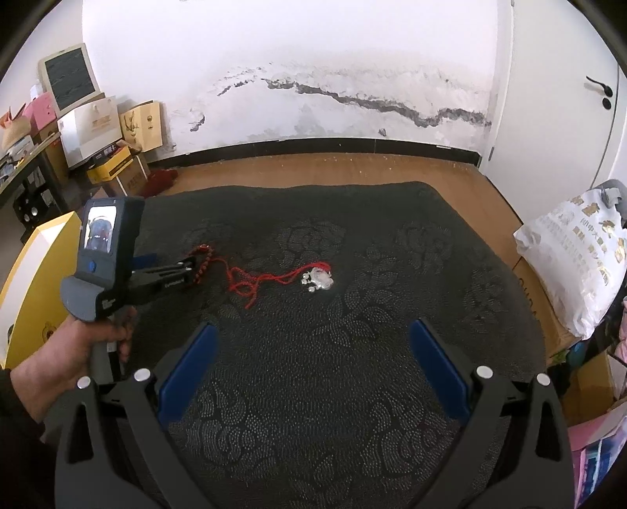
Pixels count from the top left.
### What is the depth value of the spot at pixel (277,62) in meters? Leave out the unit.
1.0

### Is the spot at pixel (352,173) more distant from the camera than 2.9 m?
No.

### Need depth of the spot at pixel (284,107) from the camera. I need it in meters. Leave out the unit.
1.3

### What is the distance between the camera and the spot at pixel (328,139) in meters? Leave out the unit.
1.4

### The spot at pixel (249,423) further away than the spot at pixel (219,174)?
No.

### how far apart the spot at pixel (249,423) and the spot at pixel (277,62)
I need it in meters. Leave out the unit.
1.6

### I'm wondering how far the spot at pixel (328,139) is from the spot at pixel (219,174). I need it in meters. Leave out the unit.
0.7

